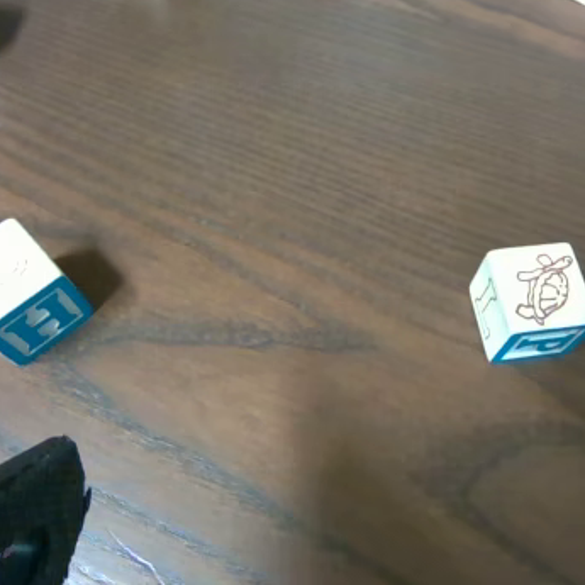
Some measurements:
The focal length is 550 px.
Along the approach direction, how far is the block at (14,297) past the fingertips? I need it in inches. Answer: 3.0
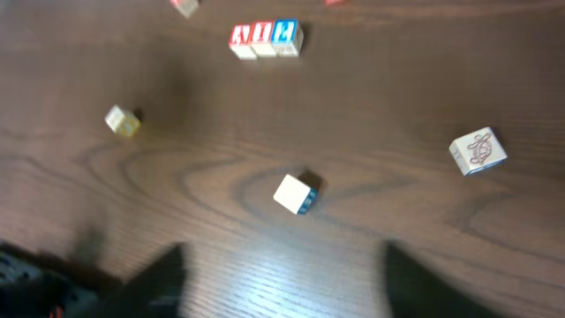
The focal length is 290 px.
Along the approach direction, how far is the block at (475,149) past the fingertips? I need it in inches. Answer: 6.1
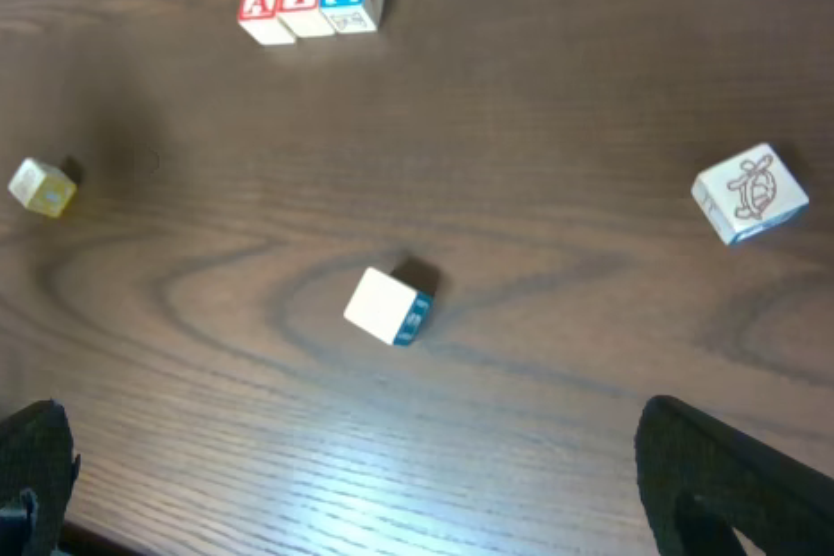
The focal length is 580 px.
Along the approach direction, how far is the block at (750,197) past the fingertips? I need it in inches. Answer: 6.2
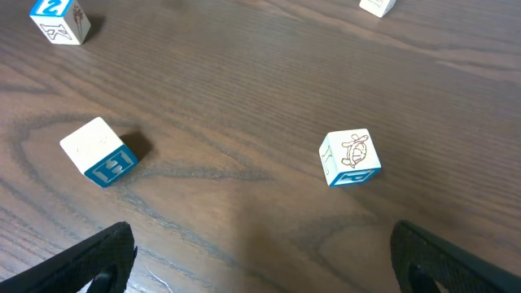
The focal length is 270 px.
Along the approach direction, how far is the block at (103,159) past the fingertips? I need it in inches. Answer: 3.0
